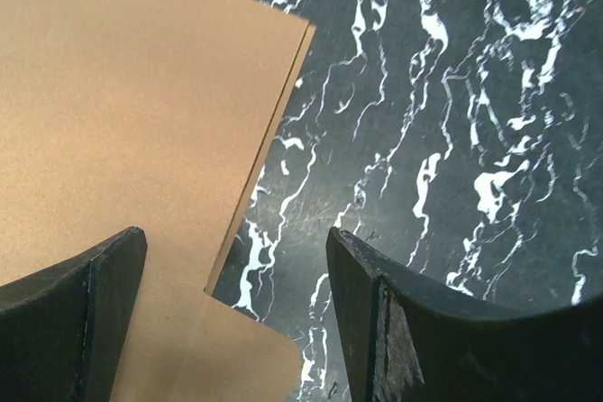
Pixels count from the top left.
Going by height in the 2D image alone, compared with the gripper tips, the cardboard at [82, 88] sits higher.
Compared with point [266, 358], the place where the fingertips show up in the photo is higher.
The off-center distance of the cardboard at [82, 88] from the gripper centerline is 0.072 metres left.
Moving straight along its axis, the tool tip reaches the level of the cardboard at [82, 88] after 0.073 metres.
